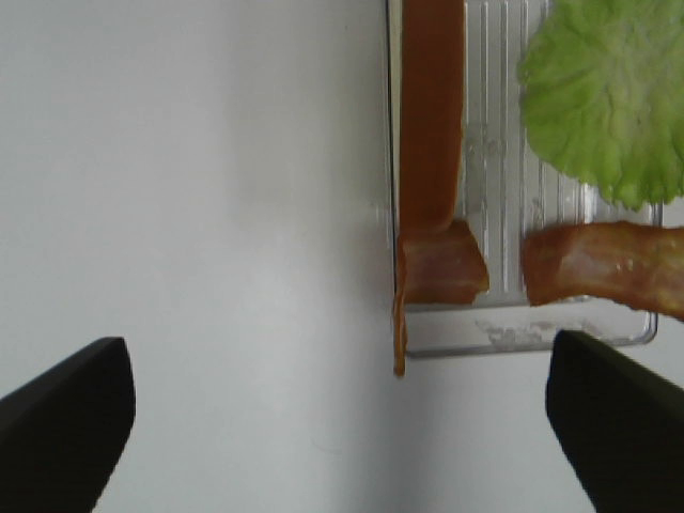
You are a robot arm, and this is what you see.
How far would the fingers have to move in a straight line to touch the bacon at (444, 276)?
[A] 19.6 centimetres [B] 88.1 centimetres [C] 186.5 centimetres [D] 41.6 centimetres
Answer: [A]
Find the left/right offset of the lettuce at (609, 96) relative to the tips of the gripper.
[A] 14.1 centimetres to the right [B] 14.1 centimetres to the left
Answer: [A]
In the wrist camera, up or down from the end effector centerline, how far is the lettuce at (609, 96)?
[A] 4.1 centimetres up [B] 4.1 centimetres down
Answer: [A]
